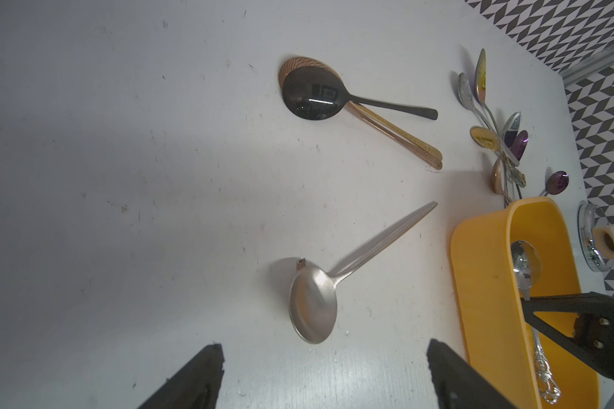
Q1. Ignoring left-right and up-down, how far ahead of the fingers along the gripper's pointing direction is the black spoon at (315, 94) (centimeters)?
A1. Around 17.0 cm to go.

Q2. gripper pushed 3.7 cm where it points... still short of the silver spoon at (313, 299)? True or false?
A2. true

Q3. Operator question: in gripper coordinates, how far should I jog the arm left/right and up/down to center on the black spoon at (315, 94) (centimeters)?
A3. It's 0.5 cm right and 8.6 cm up in the gripper's frame.

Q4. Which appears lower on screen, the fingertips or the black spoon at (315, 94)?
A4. The fingertips are lower in the image.

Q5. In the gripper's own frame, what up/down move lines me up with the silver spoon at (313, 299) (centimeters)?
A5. It's 4.7 cm down.

